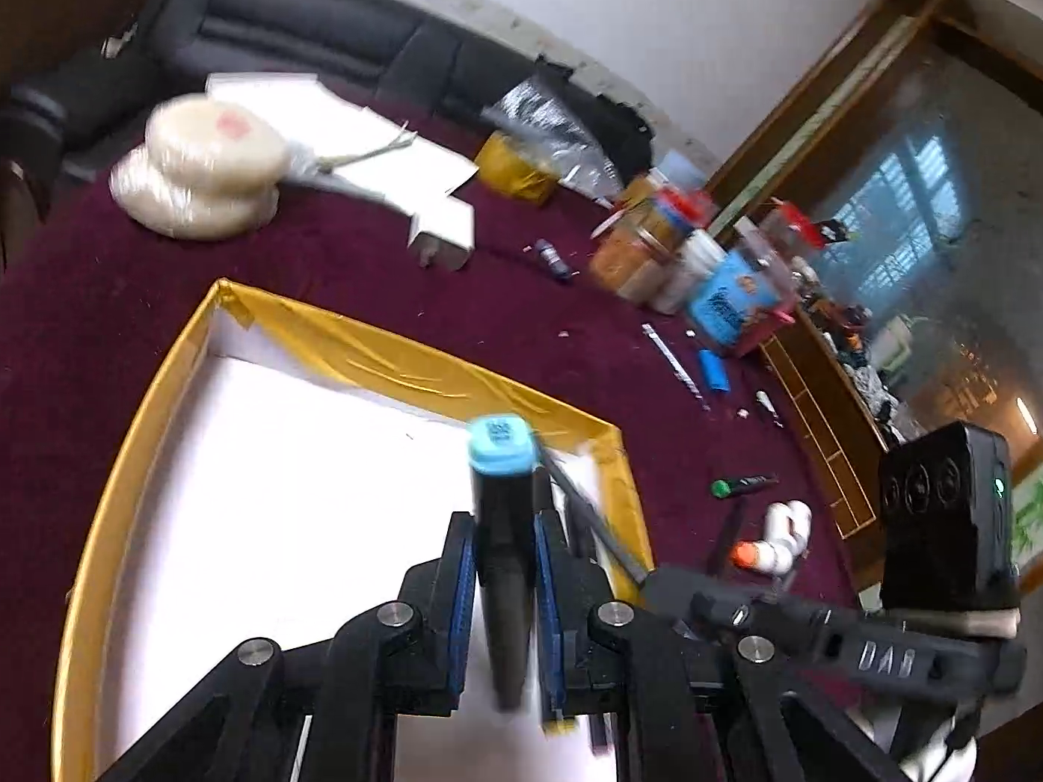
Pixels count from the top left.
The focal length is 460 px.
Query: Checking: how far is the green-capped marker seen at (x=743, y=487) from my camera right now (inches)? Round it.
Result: ~15 in
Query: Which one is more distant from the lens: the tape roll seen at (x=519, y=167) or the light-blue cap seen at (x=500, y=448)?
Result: The tape roll
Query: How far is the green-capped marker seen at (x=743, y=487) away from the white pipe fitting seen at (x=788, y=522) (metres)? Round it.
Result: ~0.06 m
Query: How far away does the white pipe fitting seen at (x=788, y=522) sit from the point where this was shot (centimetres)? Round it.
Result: ~36 cm
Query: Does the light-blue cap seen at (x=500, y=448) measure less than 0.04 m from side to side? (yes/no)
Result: Yes
